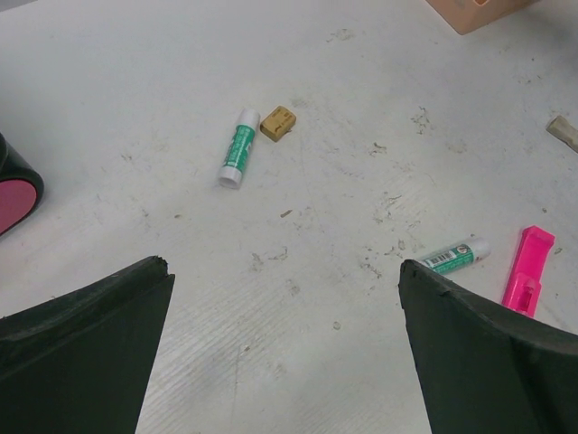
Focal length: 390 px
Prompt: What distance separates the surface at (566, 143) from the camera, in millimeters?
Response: About 442 millimeters from the camera.

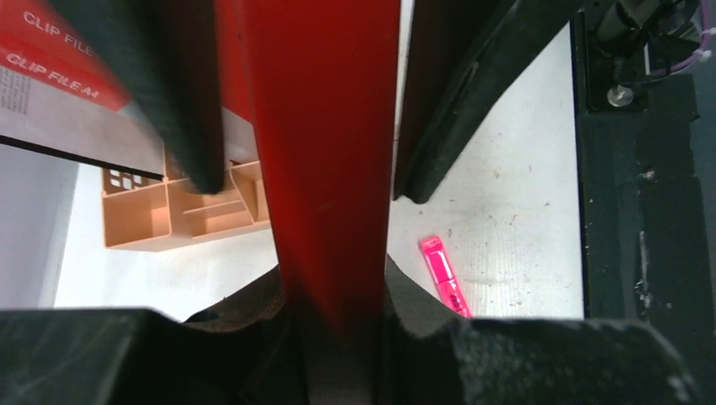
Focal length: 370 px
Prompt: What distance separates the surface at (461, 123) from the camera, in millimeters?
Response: About 73 millimeters from the camera.

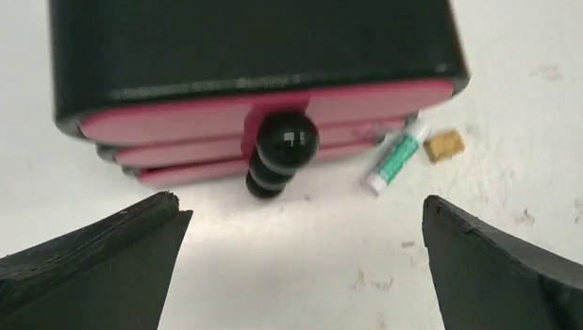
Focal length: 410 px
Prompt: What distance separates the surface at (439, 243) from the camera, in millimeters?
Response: About 127 millimeters from the camera.

